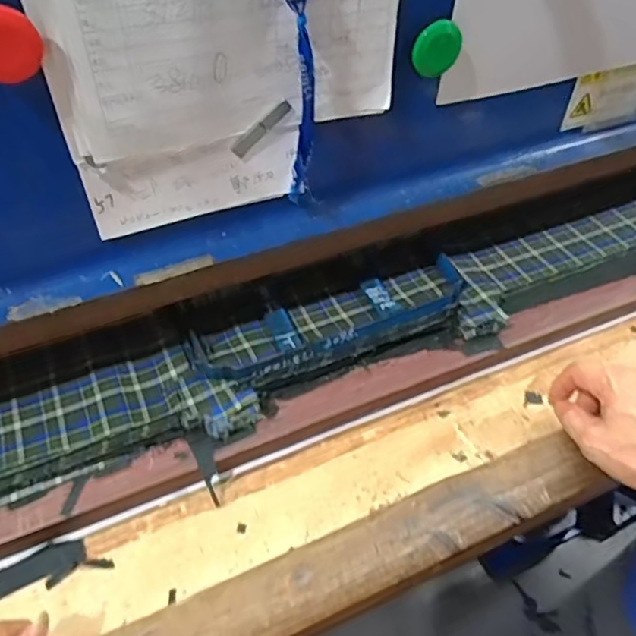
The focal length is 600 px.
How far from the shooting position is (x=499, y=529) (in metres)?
0.431

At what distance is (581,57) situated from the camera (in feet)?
1.697

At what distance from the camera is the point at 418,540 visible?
16.69 inches

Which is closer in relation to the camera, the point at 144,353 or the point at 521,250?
the point at 144,353

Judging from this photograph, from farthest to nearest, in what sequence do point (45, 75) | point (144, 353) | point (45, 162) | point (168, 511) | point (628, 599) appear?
1. point (628, 599)
2. point (144, 353)
3. point (168, 511)
4. point (45, 162)
5. point (45, 75)

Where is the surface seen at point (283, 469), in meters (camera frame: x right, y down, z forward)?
(-0.029, 0.126, 0.498)

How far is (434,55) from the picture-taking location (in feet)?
1.426

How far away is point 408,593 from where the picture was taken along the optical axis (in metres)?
1.293

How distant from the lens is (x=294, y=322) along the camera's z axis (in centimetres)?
55.2

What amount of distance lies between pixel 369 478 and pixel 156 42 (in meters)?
0.352

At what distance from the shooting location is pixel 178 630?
382 mm

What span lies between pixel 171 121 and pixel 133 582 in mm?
327

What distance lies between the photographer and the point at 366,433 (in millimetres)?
520

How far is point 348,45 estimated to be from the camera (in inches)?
15.92

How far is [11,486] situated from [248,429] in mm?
179

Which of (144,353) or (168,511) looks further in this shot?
(144,353)

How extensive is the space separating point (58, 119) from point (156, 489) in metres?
0.272

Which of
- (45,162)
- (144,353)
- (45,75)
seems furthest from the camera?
(144,353)

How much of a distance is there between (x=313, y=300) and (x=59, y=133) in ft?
0.896

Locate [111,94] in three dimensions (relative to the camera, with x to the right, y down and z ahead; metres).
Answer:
(-0.124, -0.134, 0.361)

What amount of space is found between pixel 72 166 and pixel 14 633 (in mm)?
288

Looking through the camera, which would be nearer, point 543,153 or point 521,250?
point 543,153

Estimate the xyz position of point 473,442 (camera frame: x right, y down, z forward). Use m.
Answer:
(0.134, 0.107, 0.517)
